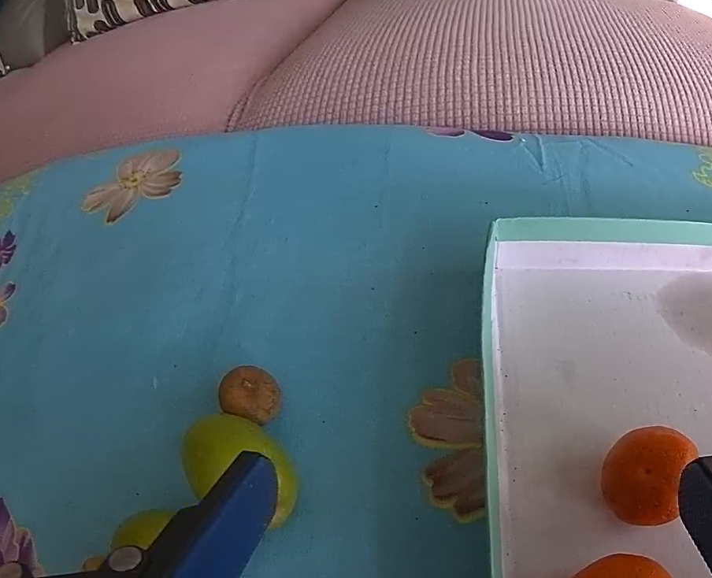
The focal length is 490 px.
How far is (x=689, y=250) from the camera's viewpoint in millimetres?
198

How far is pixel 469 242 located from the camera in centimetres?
24.4

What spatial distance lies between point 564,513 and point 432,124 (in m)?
0.290

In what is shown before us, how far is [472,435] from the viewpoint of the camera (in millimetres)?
180

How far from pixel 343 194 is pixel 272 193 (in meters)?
0.047

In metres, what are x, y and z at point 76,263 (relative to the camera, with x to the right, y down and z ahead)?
(-0.194, -0.019, 0.291)

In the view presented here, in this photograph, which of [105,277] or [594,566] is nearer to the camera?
[594,566]

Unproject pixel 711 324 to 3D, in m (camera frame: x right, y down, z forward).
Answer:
(0.167, 0.015, 0.184)

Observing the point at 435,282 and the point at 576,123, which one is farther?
the point at 576,123

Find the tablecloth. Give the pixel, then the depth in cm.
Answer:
(324, 311), 23.2 cm

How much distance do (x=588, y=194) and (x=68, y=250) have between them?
34.4 cm

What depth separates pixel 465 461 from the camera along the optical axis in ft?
0.570

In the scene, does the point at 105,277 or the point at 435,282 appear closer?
the point at 435,282

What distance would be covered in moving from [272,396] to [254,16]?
61.2 cm

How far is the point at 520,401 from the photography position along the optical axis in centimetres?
18.1

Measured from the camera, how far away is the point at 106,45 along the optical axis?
627 millimetres

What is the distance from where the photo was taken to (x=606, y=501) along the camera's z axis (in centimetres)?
14.7

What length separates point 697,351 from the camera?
0.176 metres
